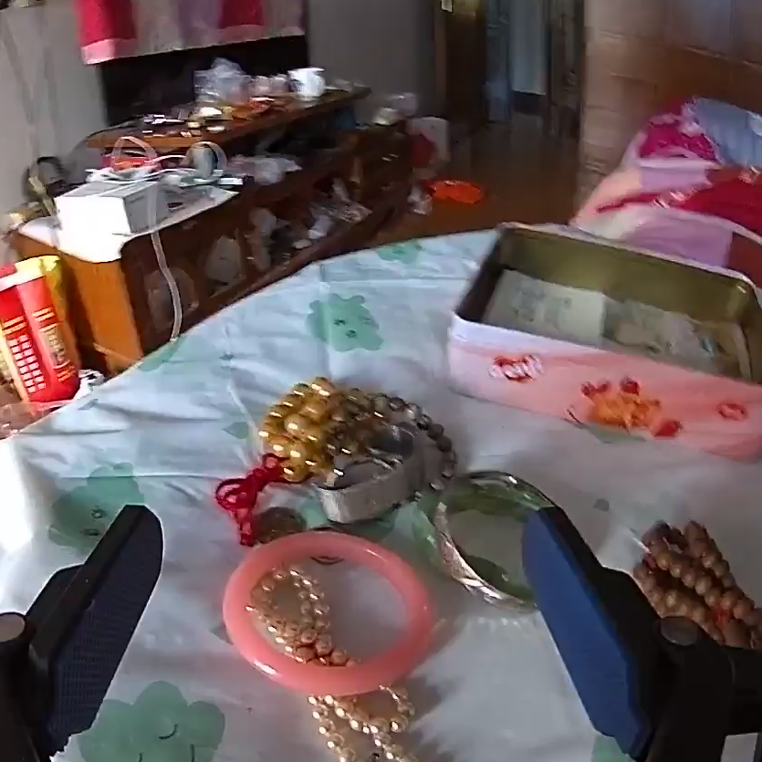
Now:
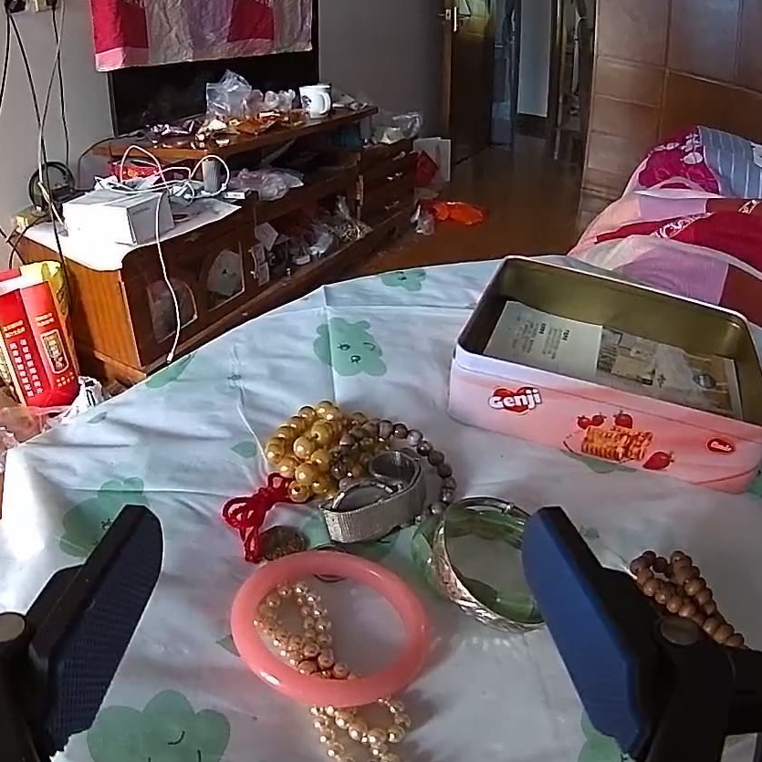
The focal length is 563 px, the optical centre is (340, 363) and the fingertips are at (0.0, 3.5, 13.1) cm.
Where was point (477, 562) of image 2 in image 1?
[481, 539]
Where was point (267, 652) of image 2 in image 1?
[262, 640]
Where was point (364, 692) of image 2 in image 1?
[364, 679]
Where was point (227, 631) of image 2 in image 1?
[220, 618]
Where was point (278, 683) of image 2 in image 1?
[274, 671]
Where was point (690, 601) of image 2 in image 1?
[706, 574]
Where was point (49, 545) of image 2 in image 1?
[38, 534]
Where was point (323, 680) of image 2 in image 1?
[321, 667]
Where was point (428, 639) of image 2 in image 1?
[431, 621]
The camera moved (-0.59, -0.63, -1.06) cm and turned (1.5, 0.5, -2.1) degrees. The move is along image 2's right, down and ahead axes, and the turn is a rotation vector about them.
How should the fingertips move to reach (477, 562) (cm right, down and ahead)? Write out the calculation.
In image 1: (481, 539)
Lens distortion: too large to triangulate
Depth by eye ≈ 24.2 cm
Right of the camera ≈ 6.3 cm
Down from the camera ≈ 9.1 cm
From the fingertips = (right, down, depth) - fingertips = (6.3, 9.1, 24.2) - (0.0, 3.5, 13.1) = (6.3, 5.6, 11.1) cm
Would the fingertips close on that exact spot? no
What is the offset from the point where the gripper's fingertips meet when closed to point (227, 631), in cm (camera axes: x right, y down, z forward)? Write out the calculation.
In image 1: (220, 618)
Lens distortion: significant, but it mostly cancels in the depth
With the camera's turn undone = (220, 618) rotated by (-1.5, -0.5, 2.1) degrees = (204, 632)
Shift in x = 204 - 227 = -23 px
Pixels from centre = 204 - 340 = -136 px
Depth = (focal length × move right - pixels from centre × move ahead) / shift = (563 × (-0.59) - (-136) × (-1.06)) / (-23) = (-332.17 - 144.16) / (-23) = -476.33 / (-23) = 20.7 cm
Right of the camera ≈ -4.6 cm
Down from the camera ≈ 10.9 cm
From the fingertips = (right, down, depth) - fingertips = (-4.6, 10.9, 20.7) - (0.0, 3.5, 13.1) = (-4.6, 7.4, 7.6) cm
Would the fingertips close on that exact spot? no
